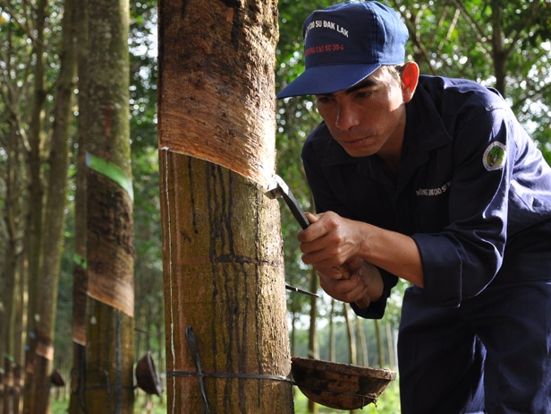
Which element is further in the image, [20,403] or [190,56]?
[20,403]

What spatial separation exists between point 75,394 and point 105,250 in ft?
3.51

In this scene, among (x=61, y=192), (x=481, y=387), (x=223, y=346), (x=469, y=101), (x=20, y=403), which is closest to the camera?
(x=223, y=346)

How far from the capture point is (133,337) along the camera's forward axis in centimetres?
518

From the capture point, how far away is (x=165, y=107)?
222 centimetres

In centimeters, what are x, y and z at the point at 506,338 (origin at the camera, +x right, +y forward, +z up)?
(74, 243, -42)

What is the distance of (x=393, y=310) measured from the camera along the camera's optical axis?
2490 centimetres

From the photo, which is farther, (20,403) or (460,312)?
(20,403)

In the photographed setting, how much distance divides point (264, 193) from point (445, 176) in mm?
645

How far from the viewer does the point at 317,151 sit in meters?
2.83

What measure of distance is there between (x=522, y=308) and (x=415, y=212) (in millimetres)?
474

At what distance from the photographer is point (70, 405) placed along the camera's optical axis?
5.41 meters

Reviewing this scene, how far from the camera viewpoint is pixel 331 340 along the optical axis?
20070 mm

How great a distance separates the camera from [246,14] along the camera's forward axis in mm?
2219

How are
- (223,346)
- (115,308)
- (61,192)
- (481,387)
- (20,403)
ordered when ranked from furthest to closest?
(20,403), (61,192), (115,308), (481,387), (223,346)

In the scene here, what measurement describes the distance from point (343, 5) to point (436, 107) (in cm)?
47

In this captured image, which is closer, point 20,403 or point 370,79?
point 370,79

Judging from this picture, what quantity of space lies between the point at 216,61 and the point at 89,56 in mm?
3478

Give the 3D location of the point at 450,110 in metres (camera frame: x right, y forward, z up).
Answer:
(0.56, 2.44, 0.31)

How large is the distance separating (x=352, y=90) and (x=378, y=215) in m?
0.73

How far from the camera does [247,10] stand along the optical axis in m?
2.22

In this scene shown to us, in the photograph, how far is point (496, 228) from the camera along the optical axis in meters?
2.20

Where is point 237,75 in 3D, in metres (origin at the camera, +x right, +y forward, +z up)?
(-0.11, 2.17, 0.37)
